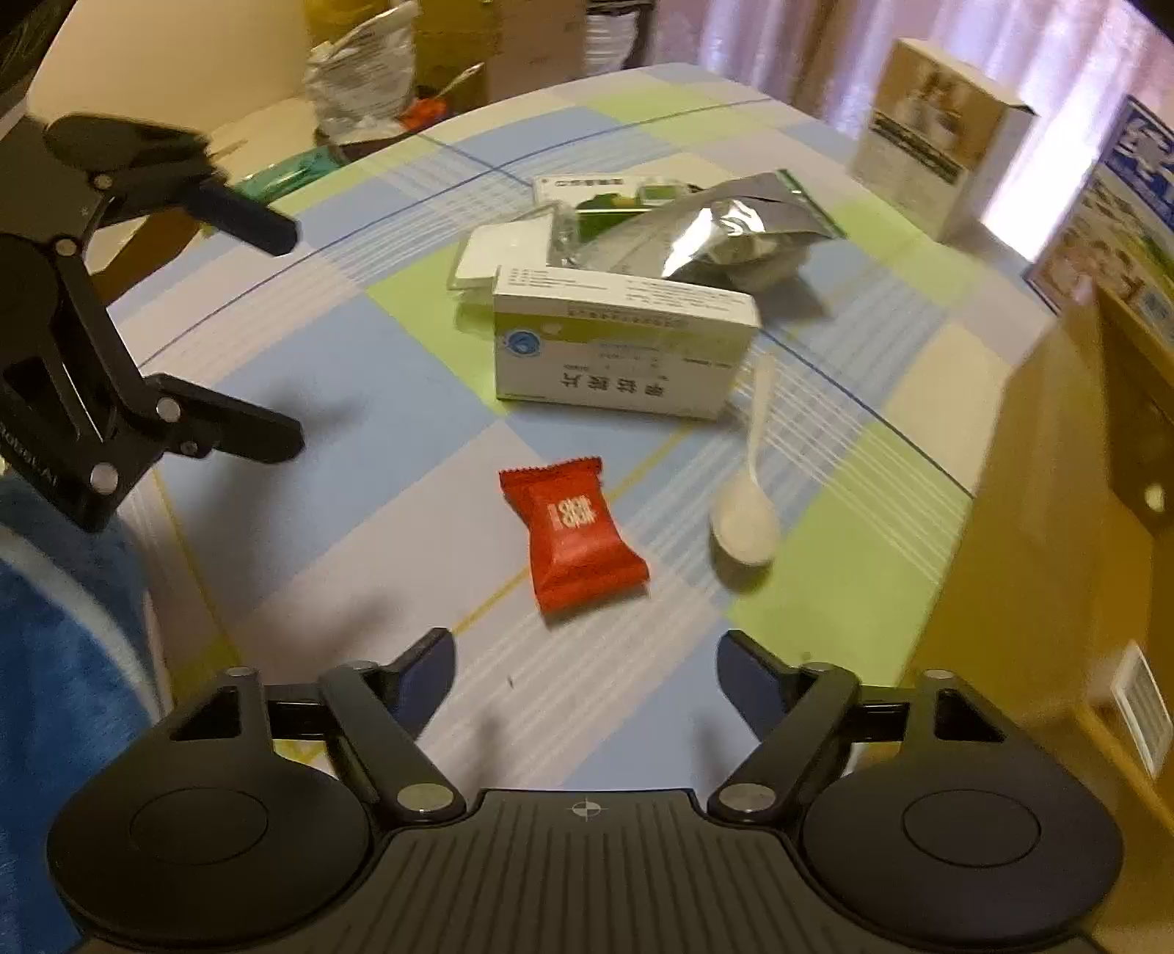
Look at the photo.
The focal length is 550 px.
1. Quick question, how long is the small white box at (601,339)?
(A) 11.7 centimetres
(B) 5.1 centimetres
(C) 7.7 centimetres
(A) 11.7 centimetres
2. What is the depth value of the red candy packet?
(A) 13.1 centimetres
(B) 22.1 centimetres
(B) 22.1 centimetres
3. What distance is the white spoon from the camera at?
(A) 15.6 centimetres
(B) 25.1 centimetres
(B) 25.1 centimetres
